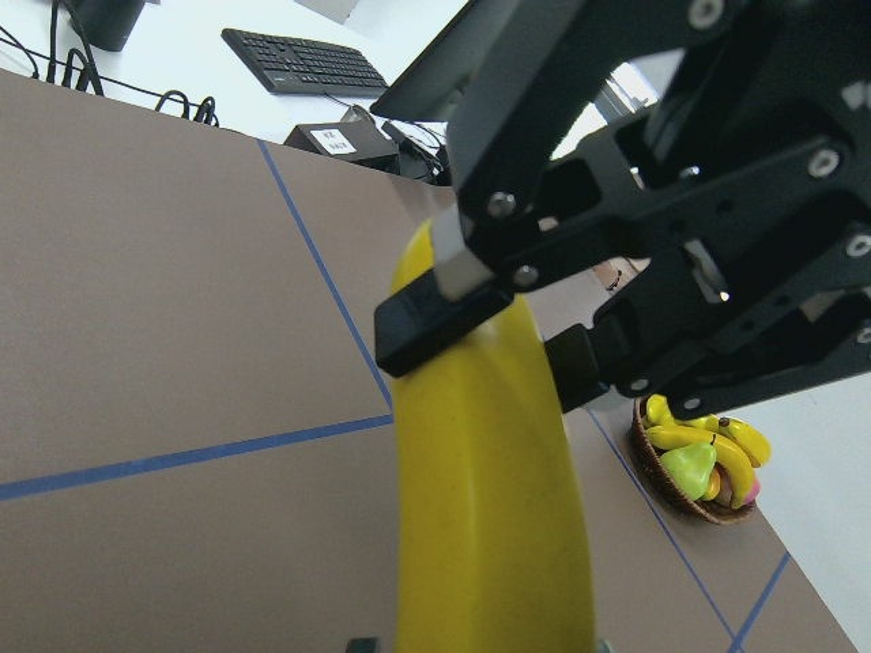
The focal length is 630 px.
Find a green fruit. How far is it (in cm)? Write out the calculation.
Position in the image: (687, 463)
Opposite edges: (681, 446), (708, 484)
Size in the image = √((708 − 681)² + (484 − 446)²) = 47 px
Real size ≈ 6.7 cm
Distance = focal length × real size / size in the image = 630 × 6.7 / 47 = 89.8 cm
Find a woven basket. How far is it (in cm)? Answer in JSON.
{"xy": [709, 510], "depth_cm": 98.2}
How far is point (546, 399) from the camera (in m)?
0.172
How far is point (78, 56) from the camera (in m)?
0.726
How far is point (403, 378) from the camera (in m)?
0.177
